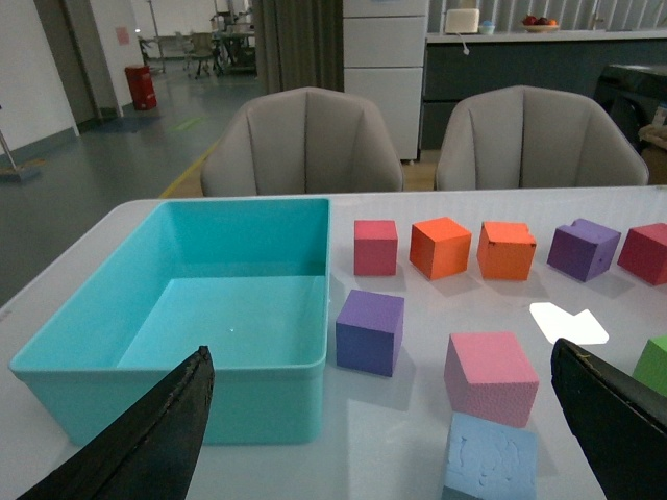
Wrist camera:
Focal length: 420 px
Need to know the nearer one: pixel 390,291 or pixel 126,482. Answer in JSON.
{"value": "pixel 126,482"}
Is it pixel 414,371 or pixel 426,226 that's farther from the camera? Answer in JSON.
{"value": "pixel 426,226"}
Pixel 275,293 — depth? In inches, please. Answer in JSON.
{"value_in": 21.7}
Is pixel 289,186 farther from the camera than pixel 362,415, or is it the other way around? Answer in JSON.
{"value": "pixel 289,186"}
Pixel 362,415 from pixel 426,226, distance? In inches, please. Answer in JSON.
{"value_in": 11.4}
